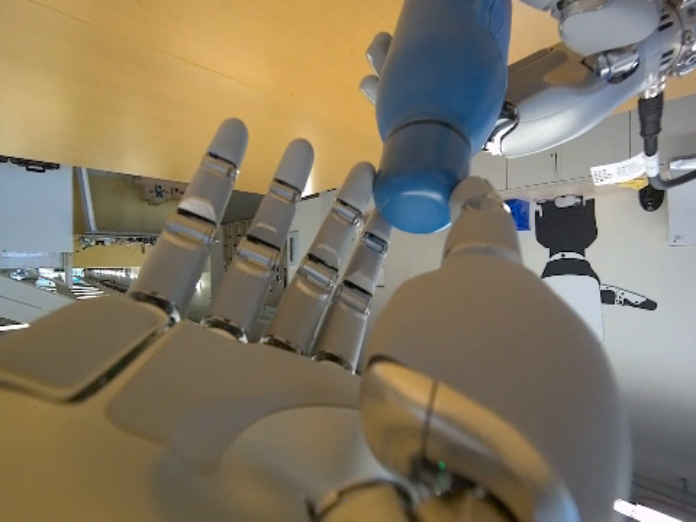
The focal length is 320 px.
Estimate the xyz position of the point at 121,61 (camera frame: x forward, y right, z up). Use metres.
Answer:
(0.714, -0.520, 0.420)

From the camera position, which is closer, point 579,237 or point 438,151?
point 438,151

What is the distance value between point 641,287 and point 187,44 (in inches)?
191.93

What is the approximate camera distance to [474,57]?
16.9cm

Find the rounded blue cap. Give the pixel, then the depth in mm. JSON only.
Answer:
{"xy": [421, 186], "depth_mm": 148}

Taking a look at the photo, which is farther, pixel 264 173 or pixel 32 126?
pixel 264 173

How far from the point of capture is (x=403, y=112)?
0.545ft

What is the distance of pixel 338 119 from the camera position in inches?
43.20

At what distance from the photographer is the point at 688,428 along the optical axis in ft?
11.850

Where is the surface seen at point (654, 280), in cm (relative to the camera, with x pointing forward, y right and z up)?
(377.1, 337.1, -20.8)

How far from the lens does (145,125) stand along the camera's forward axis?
1.067 meters

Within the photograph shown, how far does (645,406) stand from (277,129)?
485.8 centimetres

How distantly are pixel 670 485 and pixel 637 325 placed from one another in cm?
159.3

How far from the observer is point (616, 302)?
393.3 centimetres

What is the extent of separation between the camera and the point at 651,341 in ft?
12.419

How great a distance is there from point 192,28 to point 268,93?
290 millimetres

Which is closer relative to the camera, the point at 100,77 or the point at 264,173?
the point at 100,77

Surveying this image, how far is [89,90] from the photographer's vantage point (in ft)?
2.726
